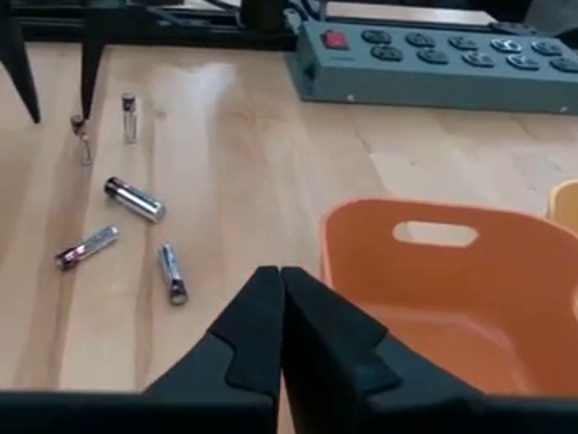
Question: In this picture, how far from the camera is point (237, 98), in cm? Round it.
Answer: The depth is 51 cm.

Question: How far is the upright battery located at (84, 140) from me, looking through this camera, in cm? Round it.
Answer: Estimated at 39 cm.

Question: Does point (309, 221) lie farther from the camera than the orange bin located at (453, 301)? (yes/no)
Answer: Yes

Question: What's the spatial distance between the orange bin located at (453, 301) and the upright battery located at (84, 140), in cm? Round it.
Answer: Approximately 29 cm.

